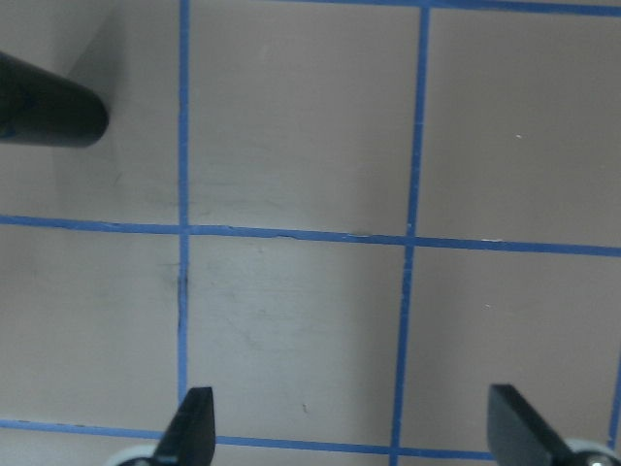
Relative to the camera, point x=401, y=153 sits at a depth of 45.9 cm.
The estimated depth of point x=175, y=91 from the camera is 45.5 cm.
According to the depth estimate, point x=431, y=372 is 49.1 cm from the camera.
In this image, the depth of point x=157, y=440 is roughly 51.0 cm.
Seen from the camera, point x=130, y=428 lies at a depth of 50.9 cm.
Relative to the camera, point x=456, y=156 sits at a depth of 45.8 cm.
